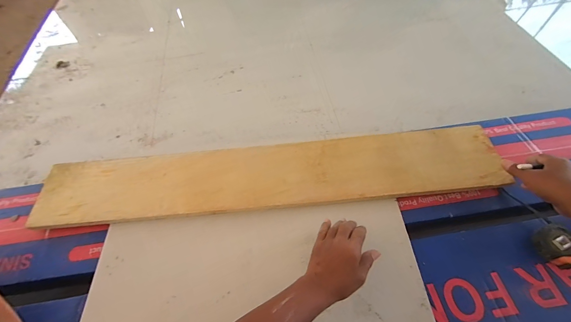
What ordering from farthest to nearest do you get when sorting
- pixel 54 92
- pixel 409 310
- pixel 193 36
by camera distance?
pixel 193 36 > pixel 54 92 > pixel 409 310

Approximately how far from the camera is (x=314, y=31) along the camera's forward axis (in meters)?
1.126

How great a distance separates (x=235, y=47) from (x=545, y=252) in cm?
110.9

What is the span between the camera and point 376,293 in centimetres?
44.3

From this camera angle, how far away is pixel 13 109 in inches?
35.83

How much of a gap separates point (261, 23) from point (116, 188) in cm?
94.9

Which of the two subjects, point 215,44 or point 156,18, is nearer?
point 215,44

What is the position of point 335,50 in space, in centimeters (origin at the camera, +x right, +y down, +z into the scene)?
(19.8, -43.4, 101.5)

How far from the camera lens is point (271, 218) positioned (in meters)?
0.510

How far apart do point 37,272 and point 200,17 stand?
1146 millimetres

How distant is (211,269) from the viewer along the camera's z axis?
47.4cm

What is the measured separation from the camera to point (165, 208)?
1.751 feet

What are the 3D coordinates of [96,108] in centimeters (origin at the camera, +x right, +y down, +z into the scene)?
(-66.9, -18.7, 91.2)

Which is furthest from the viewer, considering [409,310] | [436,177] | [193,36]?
[193,36]

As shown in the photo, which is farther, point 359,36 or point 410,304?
point 359,36

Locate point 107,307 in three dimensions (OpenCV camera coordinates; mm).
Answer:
(-313, 258, 454)

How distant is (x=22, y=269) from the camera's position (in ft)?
1.639

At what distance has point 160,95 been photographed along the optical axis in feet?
3.056

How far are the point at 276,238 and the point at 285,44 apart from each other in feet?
2.824

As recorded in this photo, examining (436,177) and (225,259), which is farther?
(436,177)

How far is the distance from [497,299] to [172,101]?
100.4 centimetres

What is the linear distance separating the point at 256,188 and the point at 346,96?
0.513 meters

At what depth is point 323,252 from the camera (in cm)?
40.5
